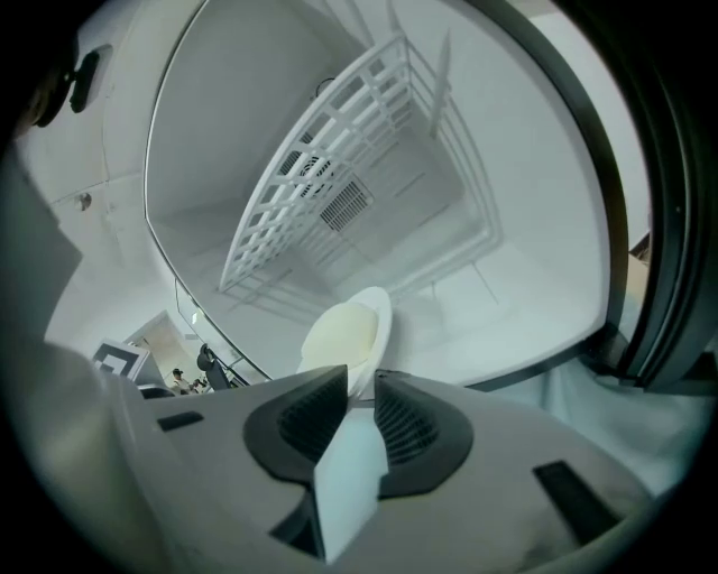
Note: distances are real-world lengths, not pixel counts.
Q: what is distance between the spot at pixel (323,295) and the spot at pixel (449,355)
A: about 0.300 m
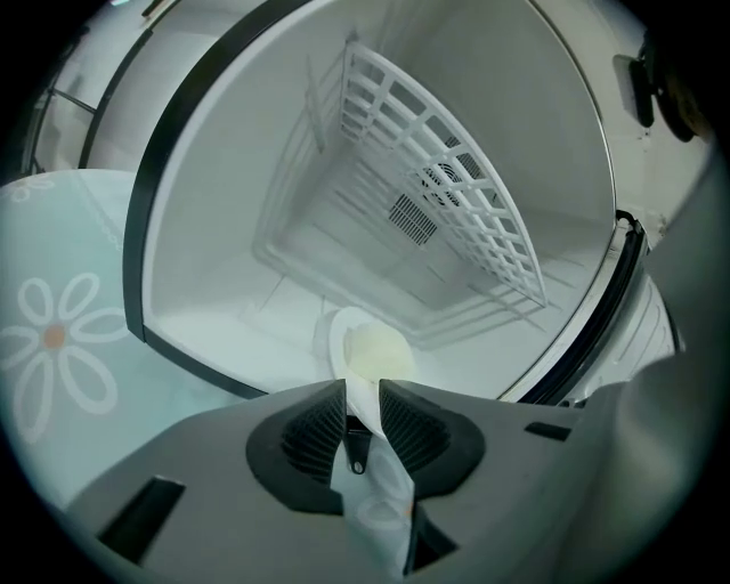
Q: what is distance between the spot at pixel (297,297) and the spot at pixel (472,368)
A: about 0.287 m
